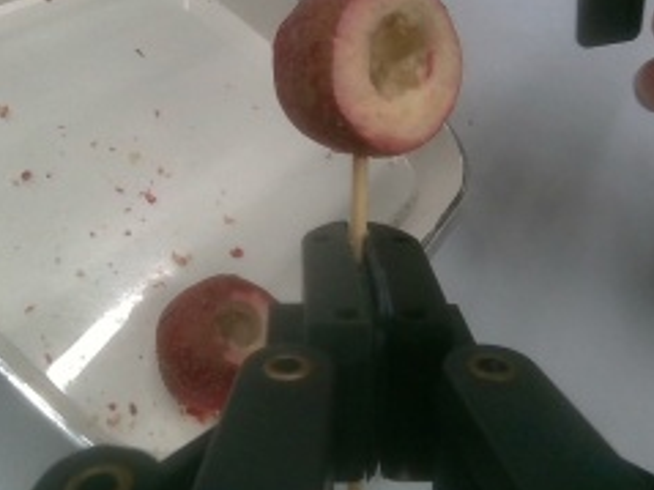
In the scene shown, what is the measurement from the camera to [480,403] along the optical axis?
6.4 cm

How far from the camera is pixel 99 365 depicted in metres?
0.13

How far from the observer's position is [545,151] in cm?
25.4

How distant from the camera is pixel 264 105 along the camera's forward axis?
194 millimetres

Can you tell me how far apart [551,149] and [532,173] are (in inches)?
0.95

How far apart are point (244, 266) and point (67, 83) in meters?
0.07

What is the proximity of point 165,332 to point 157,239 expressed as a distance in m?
0.03

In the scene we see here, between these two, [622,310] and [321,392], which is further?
[622,310]

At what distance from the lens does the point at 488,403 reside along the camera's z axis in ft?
0.21

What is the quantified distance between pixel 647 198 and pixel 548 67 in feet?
0.26

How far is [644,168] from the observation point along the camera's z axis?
0.923 feet

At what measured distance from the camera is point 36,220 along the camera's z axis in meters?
0.14

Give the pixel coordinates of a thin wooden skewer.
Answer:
(357, 198)

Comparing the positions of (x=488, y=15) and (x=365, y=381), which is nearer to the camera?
(x=365, y=381)

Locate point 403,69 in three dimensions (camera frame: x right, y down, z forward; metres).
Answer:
(0.011, -0.025, 0.084)

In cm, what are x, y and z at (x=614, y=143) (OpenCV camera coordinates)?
(13.4, -4.7, 28.3)

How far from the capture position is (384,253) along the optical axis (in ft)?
0.32

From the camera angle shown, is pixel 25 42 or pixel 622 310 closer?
pixel 25 42

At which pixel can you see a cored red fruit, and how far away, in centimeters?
[370, 58], 8.1 centimeters
